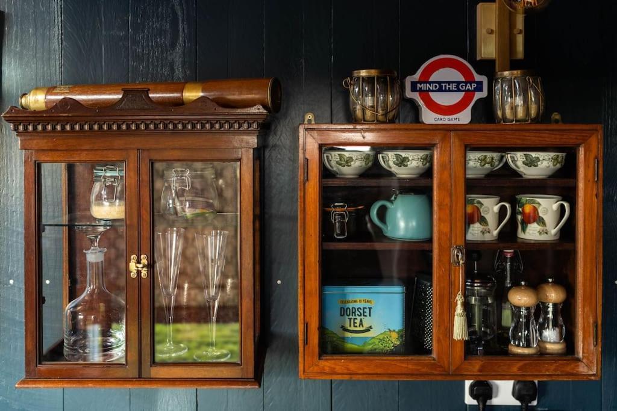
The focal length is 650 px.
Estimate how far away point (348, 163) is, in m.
1.704
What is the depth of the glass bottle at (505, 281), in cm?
175.3
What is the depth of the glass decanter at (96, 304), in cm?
172.9
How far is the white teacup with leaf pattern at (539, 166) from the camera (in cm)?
169.5
